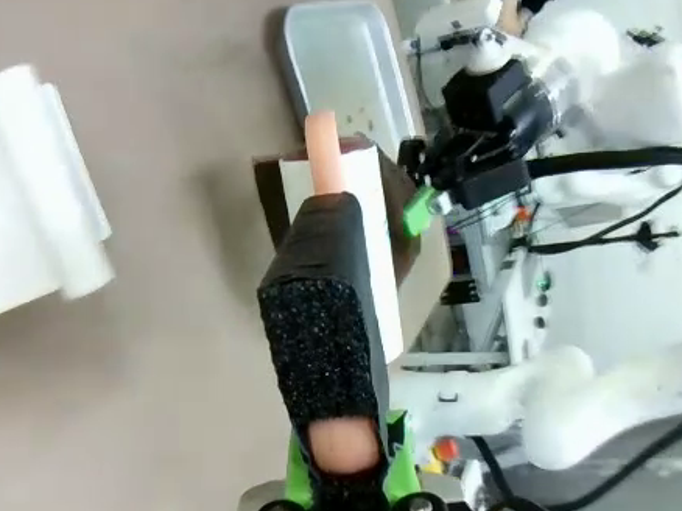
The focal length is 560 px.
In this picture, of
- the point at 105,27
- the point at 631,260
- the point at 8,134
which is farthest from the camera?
the point at 631,260

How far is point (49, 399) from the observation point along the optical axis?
0.998 ft

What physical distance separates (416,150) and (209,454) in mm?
299

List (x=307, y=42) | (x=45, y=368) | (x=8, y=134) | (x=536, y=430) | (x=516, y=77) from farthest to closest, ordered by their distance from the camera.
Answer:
(x=536, y=430) → (x=307, y=42) → (x=516, y=77) → (x=45, y=368) → (x=8, y=134)

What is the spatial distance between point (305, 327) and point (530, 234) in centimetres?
277.2

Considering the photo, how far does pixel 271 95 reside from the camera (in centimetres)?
56.8

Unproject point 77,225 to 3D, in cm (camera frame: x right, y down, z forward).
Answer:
(-11.9, -1.5, 23.5)

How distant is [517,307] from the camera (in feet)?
7.882

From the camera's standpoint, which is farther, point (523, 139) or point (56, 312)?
point (523, 139)

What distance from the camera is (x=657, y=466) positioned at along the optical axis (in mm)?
3465

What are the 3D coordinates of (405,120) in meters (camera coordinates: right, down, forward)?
(0.104, -0.217, 0.885)

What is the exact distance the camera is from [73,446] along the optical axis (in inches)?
12.41

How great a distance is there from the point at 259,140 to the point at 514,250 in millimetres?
2252

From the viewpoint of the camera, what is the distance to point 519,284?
2532 mm

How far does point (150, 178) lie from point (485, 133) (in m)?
0.258

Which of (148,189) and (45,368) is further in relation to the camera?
(148,189)

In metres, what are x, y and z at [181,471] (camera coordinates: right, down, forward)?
(-0.123, 0.165, 0.399)

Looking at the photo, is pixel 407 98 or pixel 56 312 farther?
pixel 407 98

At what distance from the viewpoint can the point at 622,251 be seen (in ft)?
11.210

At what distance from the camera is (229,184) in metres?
0.493

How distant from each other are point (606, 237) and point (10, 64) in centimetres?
267.1

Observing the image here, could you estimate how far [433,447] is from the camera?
109.2 centimetres

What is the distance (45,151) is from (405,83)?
0.781 meters
